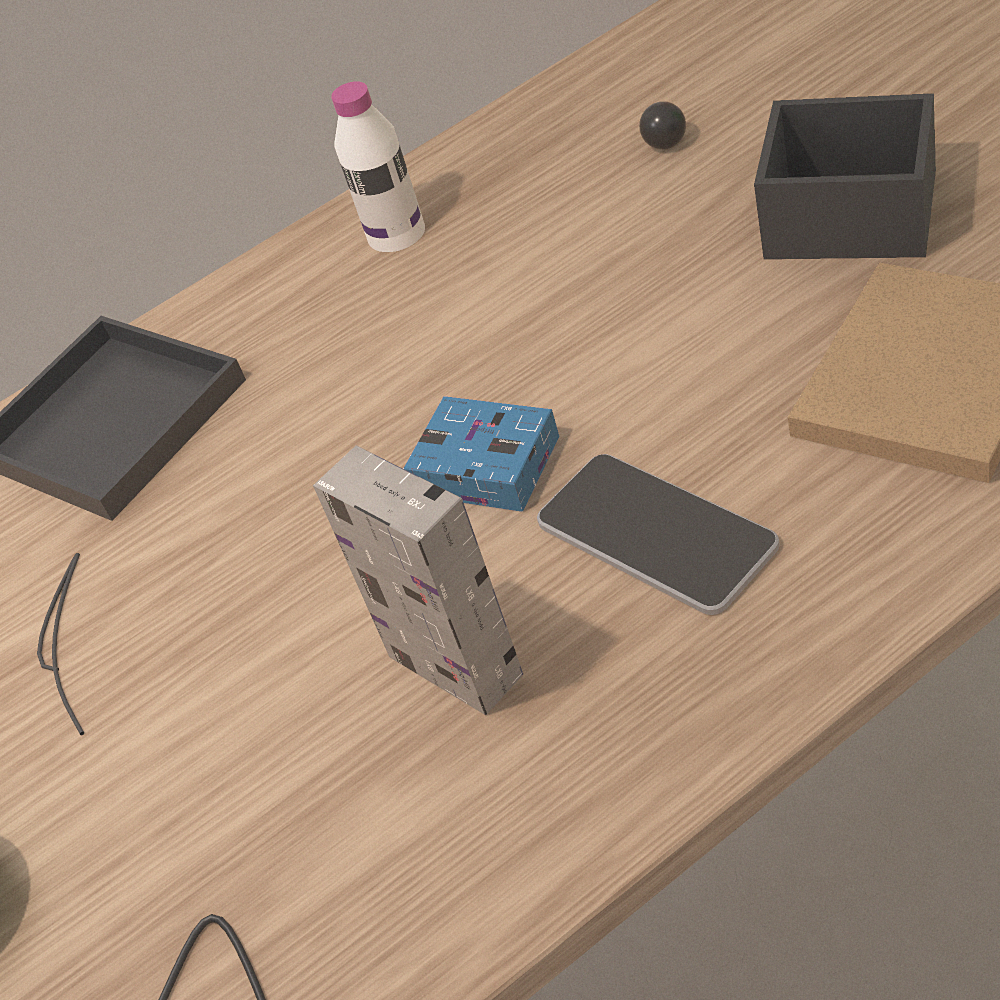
How far from the camera would you say the tray near x=111, y=414 is? A rough figure will do. Tell me briefly. Answer: About 128 centimetres.
Next, the distance between the spot at x=573, y=965 and the spot at x=129, y=529. A rough figure will do. Tell me briefly. Answer: 79 centimetres
What's the depth of the spot at x=906, y=270 in this frame? A rough figure will do. Tell me briefly. Answer: Depth: 116 centimetres.
Need depth of the box near x=912, y=375 from the camera. A rough figure will do. Tell me briefly. Answer: 108 centimetres or so.
Estimate the distance that separates the box near x=912, y=375 and the bin near x=847, y=201. A rough figure will do. Tell me briefly. Answer: roughly 16 centimetres
Which one is closer to the lens, the spot at x=453, y=469 or the spot at x=490, y=123, in this image? Answer in a sentence. Answer: The spot at x=453, y=469 is the nearer one.
